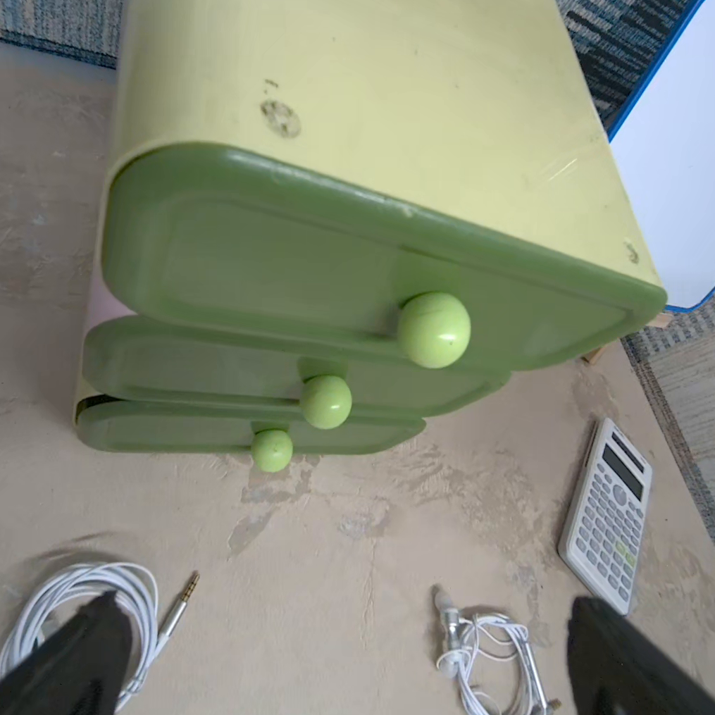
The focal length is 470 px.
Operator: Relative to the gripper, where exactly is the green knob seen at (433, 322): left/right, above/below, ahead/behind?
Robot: Right 1.0 in; up 1.2 in; forward 2.9 in.
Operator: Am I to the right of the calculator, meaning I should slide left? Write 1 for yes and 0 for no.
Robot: 0
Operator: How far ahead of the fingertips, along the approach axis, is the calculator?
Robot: 10.3 in.
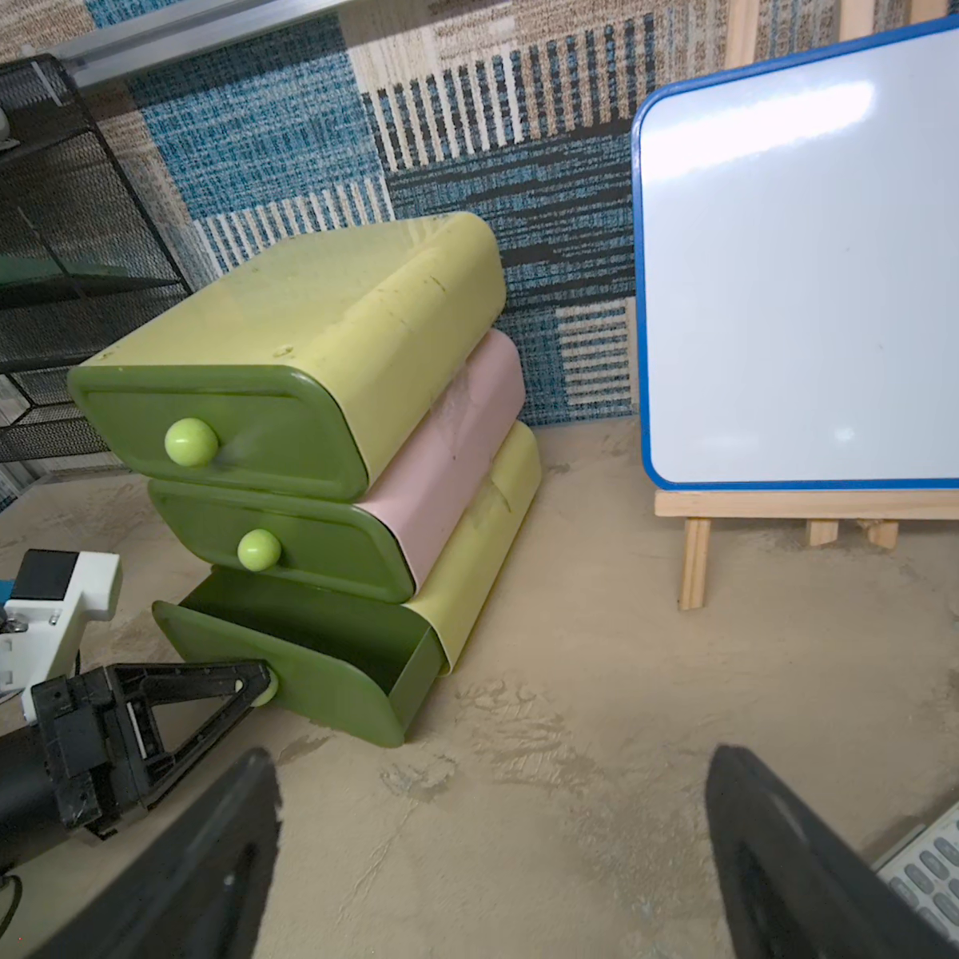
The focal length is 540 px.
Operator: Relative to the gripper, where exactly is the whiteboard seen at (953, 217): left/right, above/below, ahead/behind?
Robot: Right 8.8 in; up 3.0 in; forward 9.1 in.
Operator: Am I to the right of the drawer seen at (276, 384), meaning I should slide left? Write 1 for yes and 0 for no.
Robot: 1
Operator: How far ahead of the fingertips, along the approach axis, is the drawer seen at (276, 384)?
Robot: 6.8 in.
